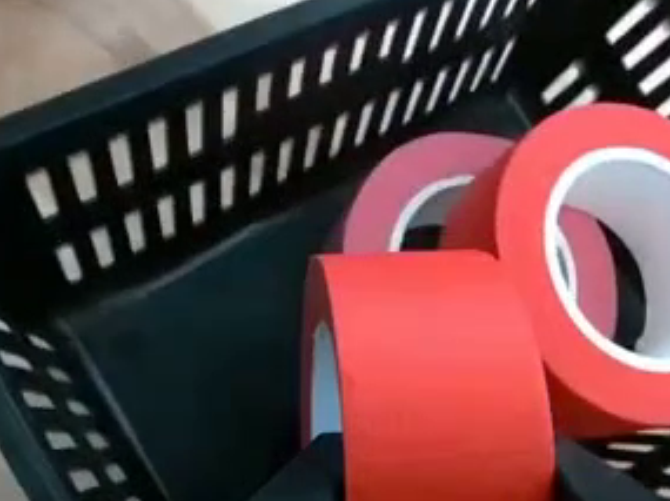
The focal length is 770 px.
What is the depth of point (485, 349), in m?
0.09
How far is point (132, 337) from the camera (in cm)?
16.0
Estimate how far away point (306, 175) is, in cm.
17.0
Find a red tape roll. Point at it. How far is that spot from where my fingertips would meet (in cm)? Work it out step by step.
Where the fingertips would meet: at (452, 475), depth ≈ 10.9 cm
Red tape roll: at (419, 353), depth ≈ 9.0 cm
Forward = object depth - fingertip depth = 9.0 - 10.9 = -1.9 cm
Right of the fingertips ≈ -0.6 cm
Down from the fingertips ≈ -1.7 cm
Total distance = √(forward² + right² + down²) = √((-1.9)² + (-0.6)² + (-1.7)²) = 2.6 cm
